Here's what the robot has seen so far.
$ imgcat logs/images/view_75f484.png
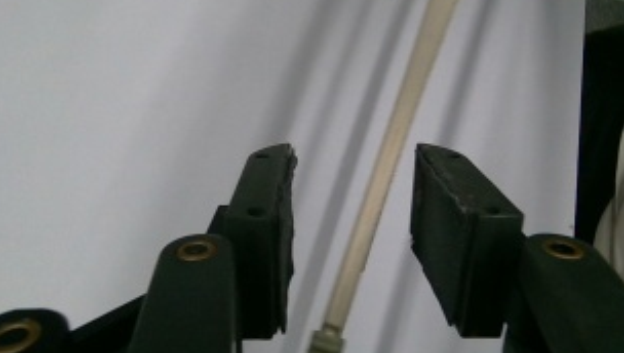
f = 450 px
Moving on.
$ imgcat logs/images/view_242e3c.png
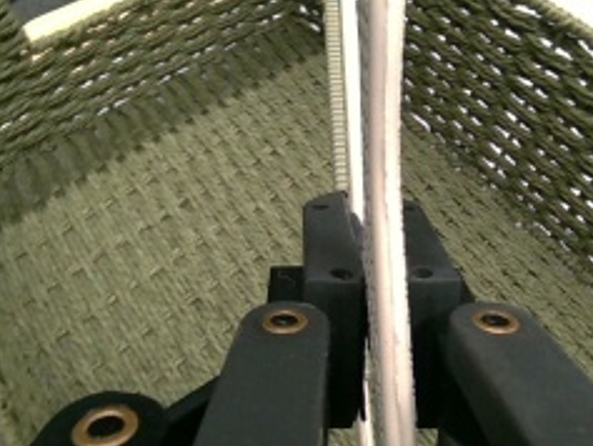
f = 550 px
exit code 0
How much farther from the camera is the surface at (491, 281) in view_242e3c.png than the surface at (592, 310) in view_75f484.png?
0.218 meters

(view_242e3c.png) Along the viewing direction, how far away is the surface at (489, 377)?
0.064 meters

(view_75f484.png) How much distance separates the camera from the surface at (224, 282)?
0.068 meters

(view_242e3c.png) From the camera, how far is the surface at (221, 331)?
0.270 meters

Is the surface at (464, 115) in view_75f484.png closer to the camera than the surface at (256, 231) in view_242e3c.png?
yes

